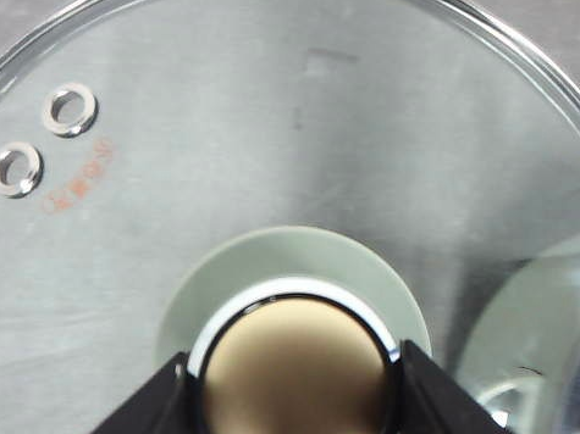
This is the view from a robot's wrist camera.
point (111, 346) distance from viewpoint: 38.8 cm
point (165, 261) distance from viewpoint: 39.0 cm
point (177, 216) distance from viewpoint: 39.1 cm
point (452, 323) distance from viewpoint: 38.7 cm
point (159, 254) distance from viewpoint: 39.1 cm
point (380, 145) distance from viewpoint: 39.5 cm
